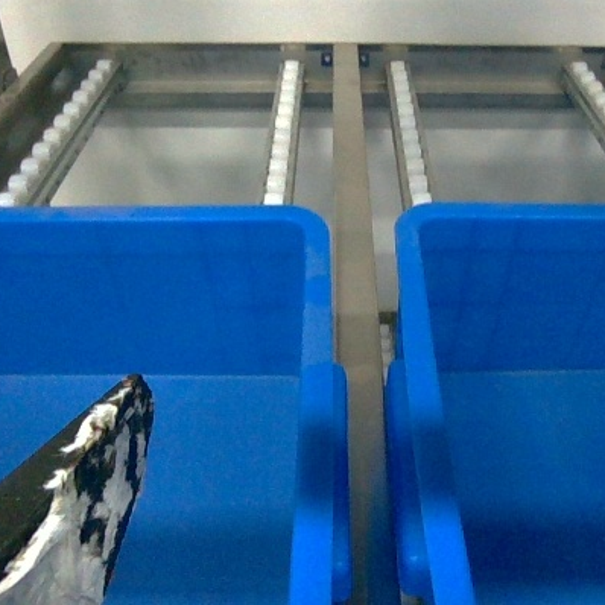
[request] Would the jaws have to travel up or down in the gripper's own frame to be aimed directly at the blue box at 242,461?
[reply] down
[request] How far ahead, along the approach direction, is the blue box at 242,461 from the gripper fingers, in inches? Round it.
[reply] 9 in
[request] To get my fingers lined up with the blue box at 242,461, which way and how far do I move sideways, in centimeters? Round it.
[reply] left by 9 cm
